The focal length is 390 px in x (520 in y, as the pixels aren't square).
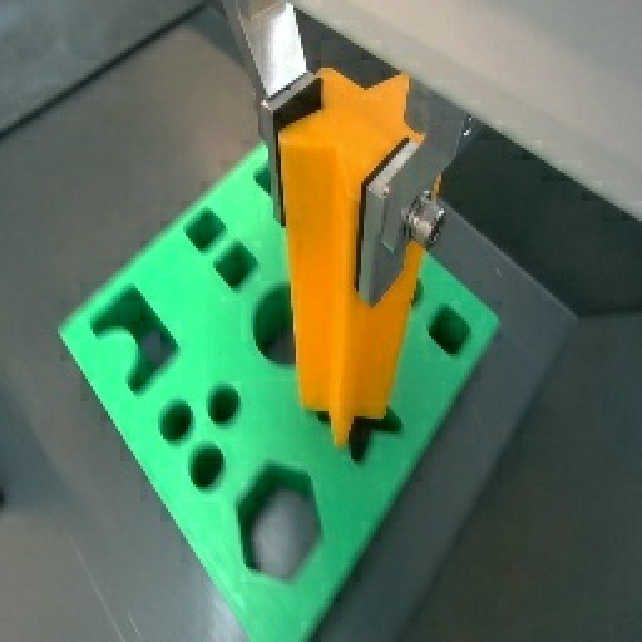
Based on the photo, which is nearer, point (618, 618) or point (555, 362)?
point (618, 618)

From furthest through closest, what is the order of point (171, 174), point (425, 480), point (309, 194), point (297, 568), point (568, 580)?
point (171, 174)
point (425, 480)
point (297, 568)
point (568, 580)
point (309, 194)

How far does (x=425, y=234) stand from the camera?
112 millimetres

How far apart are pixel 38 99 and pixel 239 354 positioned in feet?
1.254

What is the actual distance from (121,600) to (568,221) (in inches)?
15.67

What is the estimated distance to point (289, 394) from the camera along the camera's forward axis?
26.4 cm

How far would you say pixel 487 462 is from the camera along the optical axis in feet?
0.979

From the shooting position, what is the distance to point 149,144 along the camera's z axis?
42.8cm

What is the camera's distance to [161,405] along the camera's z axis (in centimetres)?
25.9

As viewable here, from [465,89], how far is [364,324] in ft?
0.296

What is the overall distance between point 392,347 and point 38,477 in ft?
0.914

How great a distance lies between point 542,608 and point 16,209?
19.79 inches

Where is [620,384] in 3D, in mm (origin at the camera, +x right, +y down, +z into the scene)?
(216, 34, 272)

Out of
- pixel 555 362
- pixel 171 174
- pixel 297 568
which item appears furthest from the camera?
pixel 171 174

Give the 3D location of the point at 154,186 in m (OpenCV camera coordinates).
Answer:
(-0.165, -0.104, 0.404)

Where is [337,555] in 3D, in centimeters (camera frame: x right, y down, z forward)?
(1.4, 10.2, 22.5)

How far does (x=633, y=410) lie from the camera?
0.253 metres

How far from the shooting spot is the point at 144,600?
0.857 feet

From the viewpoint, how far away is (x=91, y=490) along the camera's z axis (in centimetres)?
28.8

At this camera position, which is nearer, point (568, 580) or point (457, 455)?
point (568, 580)

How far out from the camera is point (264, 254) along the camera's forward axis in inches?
12.13

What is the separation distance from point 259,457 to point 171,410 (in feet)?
0.216

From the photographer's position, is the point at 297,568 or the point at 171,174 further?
the point at 171,174
